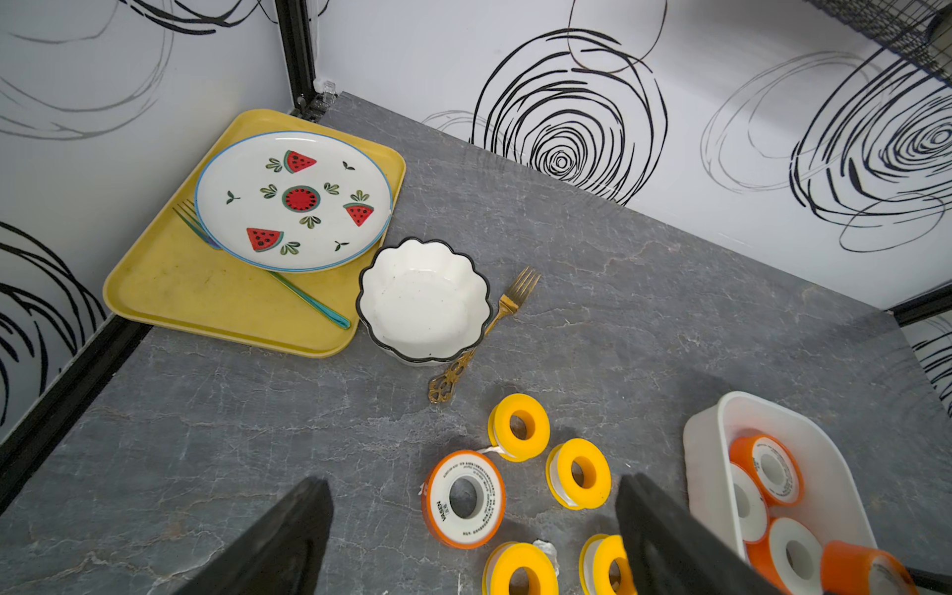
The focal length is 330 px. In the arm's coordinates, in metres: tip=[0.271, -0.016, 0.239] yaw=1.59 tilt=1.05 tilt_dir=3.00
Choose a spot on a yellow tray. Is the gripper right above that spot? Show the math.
Yellow tray: at (206, 299)
Spot straight below the gripper: (398, 511)
Error right in the image ≈ -0.206 m
Error up in the image ≈ 0.167 m
Image right, in the arm's axes = (cos(yaw), sin(yaw)) = (cos(1.59), sin(1.59)) = (-0.019, 1.000)
Image up, in the arm's axes = (-sin(yaw), cos(yaw)) = (-1.000, -0.019)
Move = error right * image right + error up * image up = -0.206 * (-0.019, 1.000) + 0.167 * (-1.000, -0.019) = (-0.163, -0.209) m
Target = tip + move = (0.271, -0.016) + (-0.163, -0.209) = (0.108, -0.225) m
Length of the move = sqrt((-0.163)^2 + (-0.209)^2) = 0.265 m
Lined up (within 0.02 m)? 0.265 >= 0.02, so no
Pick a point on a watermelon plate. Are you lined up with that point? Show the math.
Watermelon plate: at (294, 201)
Spot straight below the gripper: (398, 511)
Error right in the image ≈ -0.158 m
Error up in the image ≈ 0.298 m
Image right, in the arm's axes = (cos(yaw), sin(yaw)) = (cos(1.59), sin(1.59)) = (-0.019, 1.000)
Image up, in the arm's axes = (-sin(yaw), cos(yaw)) = (-1.000, -0.019)
Move = error right * image right + error up * image up = -0.158 * (-0.019, 1.000) + 0.298 * (-1.000, -0.019) = (-0.295, -0.164) m
Target = tip + move = (0.271, -0.016) + (-0.295, -0.164) = (-0.024, -0.180) m
Length of the move = sqrt((-0.295)^2 + (-0.164)^2) = 0.338 m
Lined up (within 0.02 m)? 0.338 >= 0.02, so no
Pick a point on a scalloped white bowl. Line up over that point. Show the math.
Scalloped white bowl: at (422, 304)
Spot straight below the gripper: (398, 511)
Error right in the image ≈ 0.005 m
Error up in the image ≈ 0.190 m
Image right, in the arm's axes = (cos(yaw), sin(yaw)) = (cos(1.59), sin(1.59)) = (-0.019, 1.000)
Image up, in the arm's axes = (-sin(yaw), cos(yaw)) = (-1.000, -0.019)
Move = error right * image right + error up * image up = 0.005 * (-0.019, 1.000) + 0.190 * (-1.000, -0.019) = (-0.190, 0.001) m
Target = tip + move = (0.271, -0.016) + (-0.190, 0.001) = (0.081, -0.015) m
Length of the move = sqrt((-0.190)^2 + 0.001^2) = 0.190 m
Lined up already (within 0.02 m)? 0.190 >= 0.02, so no
